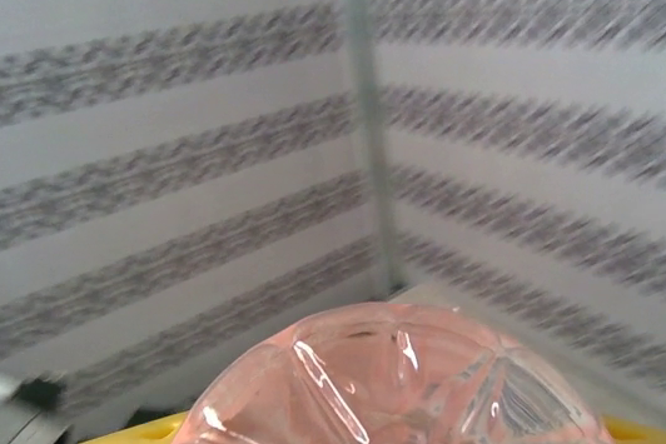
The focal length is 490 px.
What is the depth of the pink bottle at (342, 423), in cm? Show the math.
True size ≈ 7.0 cm
Edges: (183, 423), (601, 423)
Size in pixels = 601 - 183 = 418 px
Depth = focal length · true size / size in pixels = 490 · 7.0 / 418 = 8.2 cm
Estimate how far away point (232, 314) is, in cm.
80.7
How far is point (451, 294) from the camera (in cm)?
88.5
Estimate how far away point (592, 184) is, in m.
0.578
